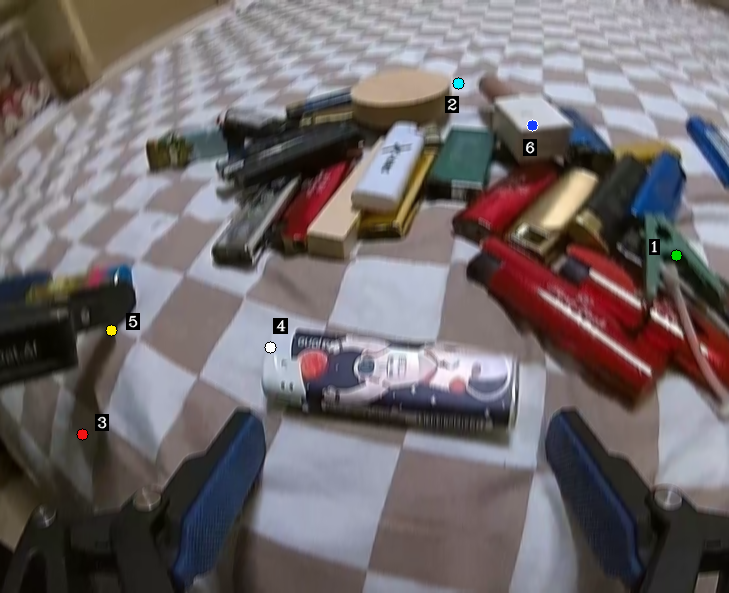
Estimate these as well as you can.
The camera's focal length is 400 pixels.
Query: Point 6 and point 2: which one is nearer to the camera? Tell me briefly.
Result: Between point 6 and point 2, the one more in the foreground is point 6.
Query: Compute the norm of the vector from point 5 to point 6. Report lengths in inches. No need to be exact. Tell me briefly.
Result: distance from point 5 to point 6 is roughly 9 in
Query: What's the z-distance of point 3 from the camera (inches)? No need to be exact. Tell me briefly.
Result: The depth of point 3 is 5 in.
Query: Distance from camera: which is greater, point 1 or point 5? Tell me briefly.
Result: Of the pair point 1 and point 5, the one farther out is point 5.
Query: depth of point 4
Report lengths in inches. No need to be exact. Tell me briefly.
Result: Seen from the camera, point 4 lies at a depth of 5 in.
